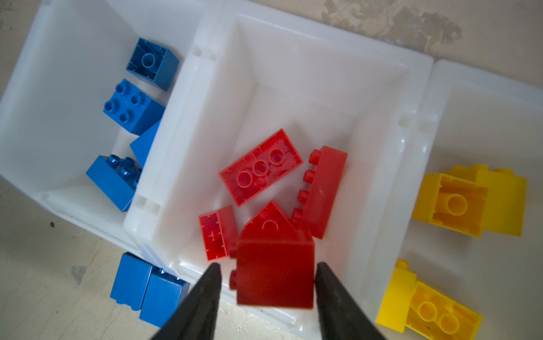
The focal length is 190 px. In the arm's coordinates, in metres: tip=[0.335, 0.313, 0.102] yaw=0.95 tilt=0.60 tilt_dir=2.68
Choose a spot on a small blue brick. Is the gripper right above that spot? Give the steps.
Small blue brick: pixel (153, 64)
Where the gripper would land: (266, 276)
Error right in the picture ≈ -0.111 m
Error up in the picture ≈ 0.149 m
Picture right, in the arm's axes = (cos(yaw), sin(yaw)) = (cos(0.95), sin(0.95)) = (0.582, 0.813)
Picture up, in the arm's axes = (-sin(yaw), cos(yaw)) = (-0.813, 0.582)
Move = error right · picture right + error up · picture up = -0.111 · (0.582, 0.813) + 0.149 · (-0.813, 0.582) = (-0.186, -0.004) m
New position = tip + move = (0.335, 0.313) + (-0.186, -0.004) = (0.149, 0.309) m
Length of the move = √((-0.186)² + (-0.004)²) = 0.186 m
Lined up (within 0.02 m)? 0.186 ≥ 0.02, so no
